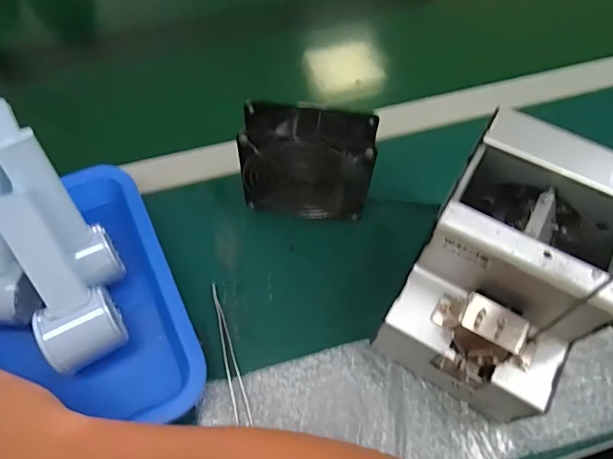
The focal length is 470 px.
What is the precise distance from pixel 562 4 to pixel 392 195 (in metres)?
0.586

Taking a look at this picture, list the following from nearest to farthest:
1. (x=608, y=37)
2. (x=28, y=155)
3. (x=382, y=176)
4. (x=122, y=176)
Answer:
(x=28, y=155) → (x=122, y=176) → (x=382, y=176) → (x=608, y=37)

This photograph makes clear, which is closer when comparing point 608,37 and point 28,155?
point 28,155

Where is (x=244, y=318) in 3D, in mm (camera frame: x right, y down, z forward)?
(-58, 82, 430)

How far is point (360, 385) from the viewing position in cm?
39.9

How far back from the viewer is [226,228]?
46.9 centimetres

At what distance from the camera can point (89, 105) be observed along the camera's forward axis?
968mm

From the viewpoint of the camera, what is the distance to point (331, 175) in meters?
0.427

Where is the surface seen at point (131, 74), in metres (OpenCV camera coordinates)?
(-0.381, -0.338, 1.005)

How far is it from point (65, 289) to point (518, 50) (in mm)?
851

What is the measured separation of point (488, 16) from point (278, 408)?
2.609 feet

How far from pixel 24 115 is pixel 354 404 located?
33.31 inches

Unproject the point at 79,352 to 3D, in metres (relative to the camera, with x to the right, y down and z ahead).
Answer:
(-0.183, 0.099, 0.371)

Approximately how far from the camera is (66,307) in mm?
377

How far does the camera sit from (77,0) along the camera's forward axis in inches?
37.74

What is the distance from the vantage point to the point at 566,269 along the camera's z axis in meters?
0.302

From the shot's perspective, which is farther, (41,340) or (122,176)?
(122,176)

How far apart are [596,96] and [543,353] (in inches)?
13.53

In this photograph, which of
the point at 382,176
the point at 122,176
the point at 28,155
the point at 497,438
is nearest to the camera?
the point at 28,155

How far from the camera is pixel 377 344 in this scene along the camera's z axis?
1.369 ft

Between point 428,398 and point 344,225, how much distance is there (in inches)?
7.08

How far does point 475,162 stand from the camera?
34.7cm

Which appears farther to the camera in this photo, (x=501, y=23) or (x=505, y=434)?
(x=501, y=23)
